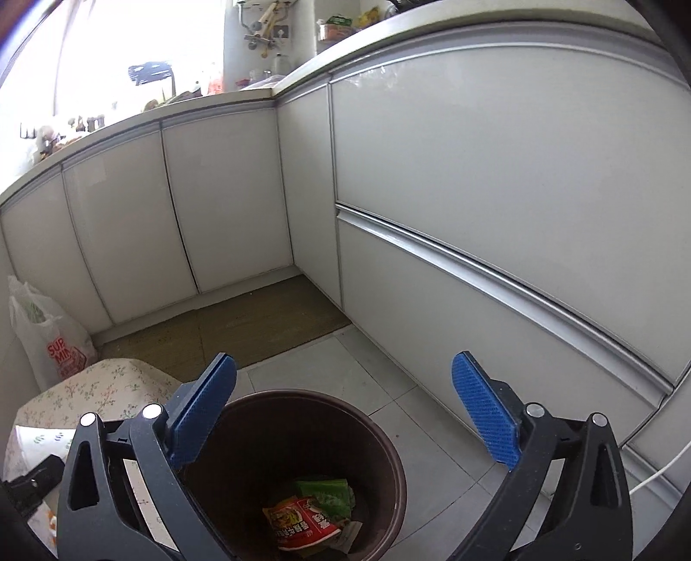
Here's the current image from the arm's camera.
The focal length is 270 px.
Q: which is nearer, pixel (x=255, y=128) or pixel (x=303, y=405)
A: Pixel (x=303, y=405)
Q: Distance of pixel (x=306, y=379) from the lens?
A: 68.4 cm
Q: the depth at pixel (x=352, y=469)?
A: 35.9 cm
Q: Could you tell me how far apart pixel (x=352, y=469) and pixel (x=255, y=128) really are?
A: 98.0 cm
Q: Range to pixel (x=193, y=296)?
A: 90.5 cm
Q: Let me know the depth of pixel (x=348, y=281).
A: 70.1 cm
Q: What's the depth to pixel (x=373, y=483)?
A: 30.3 cm
